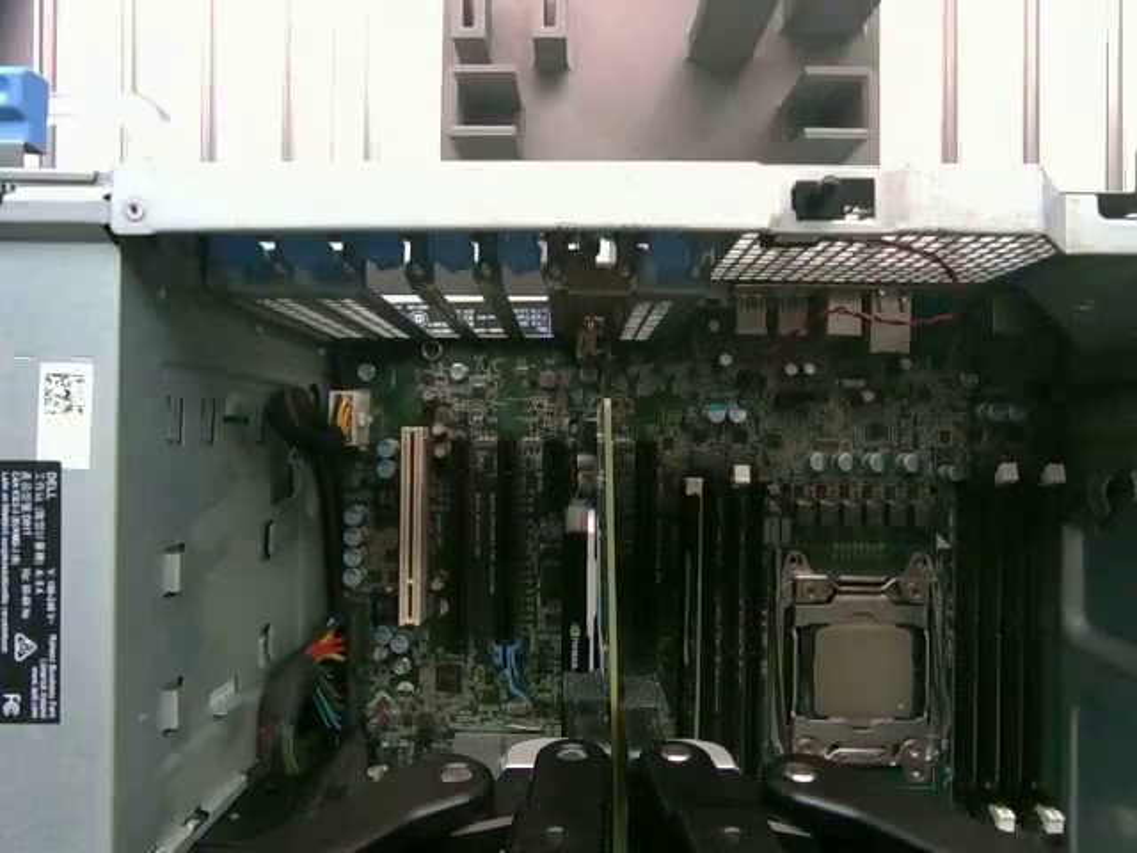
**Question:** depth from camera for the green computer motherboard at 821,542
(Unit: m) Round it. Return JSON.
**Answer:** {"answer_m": 0.31}

